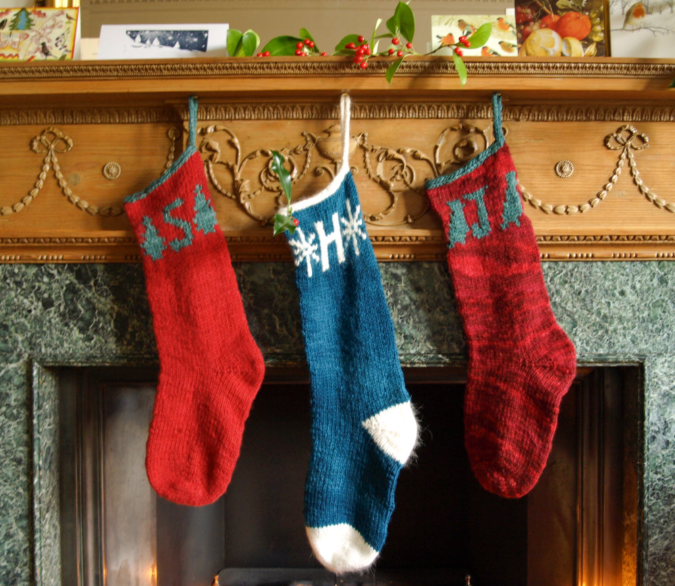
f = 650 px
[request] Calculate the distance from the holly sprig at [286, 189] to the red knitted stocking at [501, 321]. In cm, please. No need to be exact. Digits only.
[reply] 35
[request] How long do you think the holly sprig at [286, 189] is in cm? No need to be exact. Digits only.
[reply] 11
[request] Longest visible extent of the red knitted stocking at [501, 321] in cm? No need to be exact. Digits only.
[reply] 56
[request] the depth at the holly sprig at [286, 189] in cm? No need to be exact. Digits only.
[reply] 87
